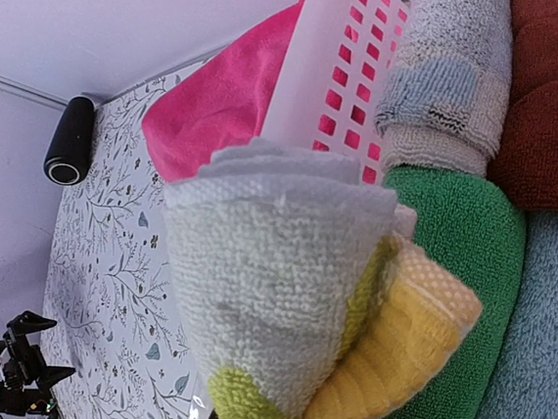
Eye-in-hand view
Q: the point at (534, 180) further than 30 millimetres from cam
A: yes
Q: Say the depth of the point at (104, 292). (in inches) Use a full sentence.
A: The point at (104, 292) appears at a camera distance of 17.3 inches.
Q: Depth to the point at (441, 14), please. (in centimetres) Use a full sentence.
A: The distance between the lens and the point at (441, 14) is 10.3 centimetres.
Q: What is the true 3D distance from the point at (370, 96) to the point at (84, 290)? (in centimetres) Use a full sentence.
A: The real-world distance between the point at (370, 96) and the point at (84, 290) is approximately 56.5 centimetres.
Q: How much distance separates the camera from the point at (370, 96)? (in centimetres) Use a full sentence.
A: Looking through the camera, the point at (370, 96) is about 12.8 centimetres away.
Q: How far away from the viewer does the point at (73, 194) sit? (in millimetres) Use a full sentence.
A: Measured from the camera, the point at (73, 194) is 673 millimetres away.
